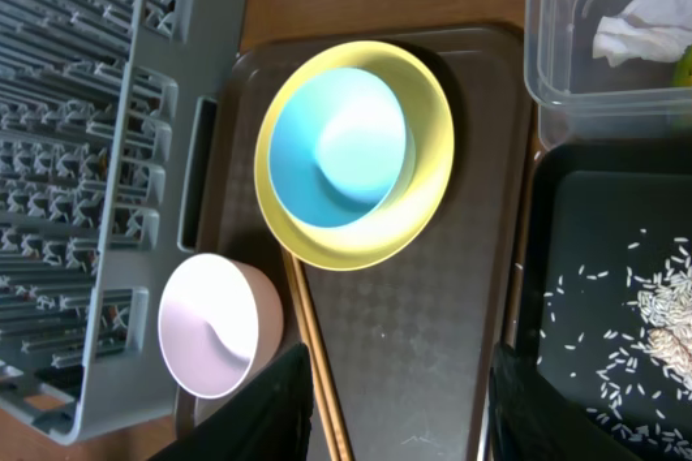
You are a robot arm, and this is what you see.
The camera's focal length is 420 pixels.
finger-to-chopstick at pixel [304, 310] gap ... 28.4 cm
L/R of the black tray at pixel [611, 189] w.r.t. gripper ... right
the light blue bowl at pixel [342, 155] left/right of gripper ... left
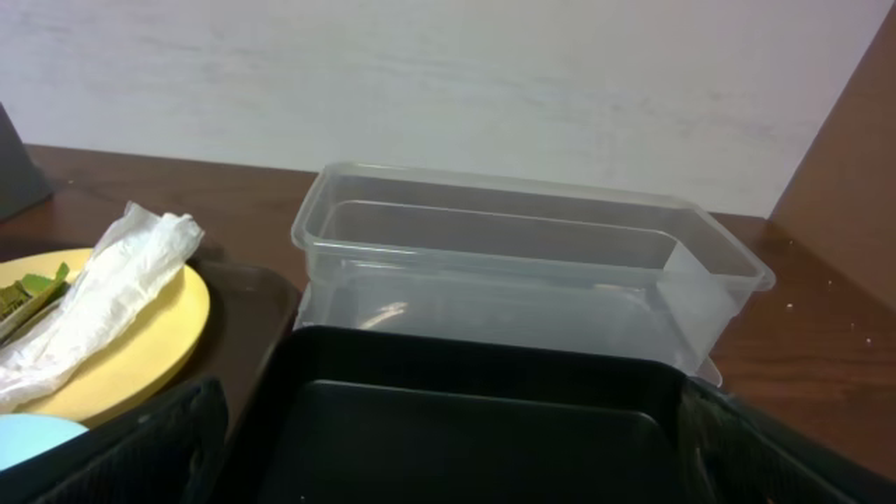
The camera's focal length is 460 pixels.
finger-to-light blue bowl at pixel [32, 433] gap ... 22.2 cm
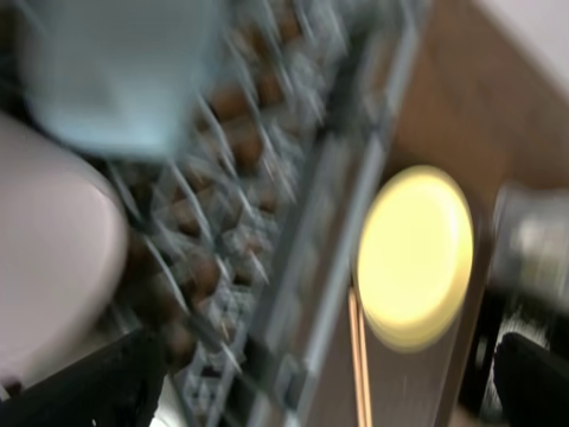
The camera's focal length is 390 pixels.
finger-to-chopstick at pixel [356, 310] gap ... 30.6 cm
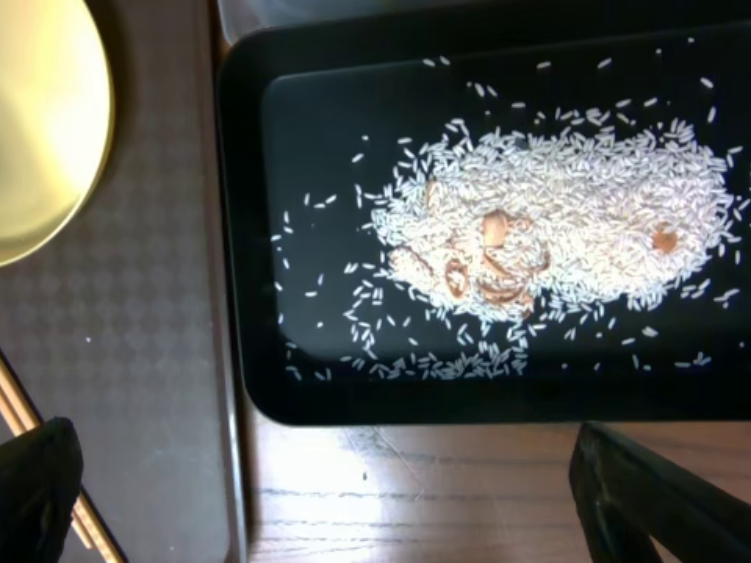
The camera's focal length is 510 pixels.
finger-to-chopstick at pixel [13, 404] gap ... 29.3 cm
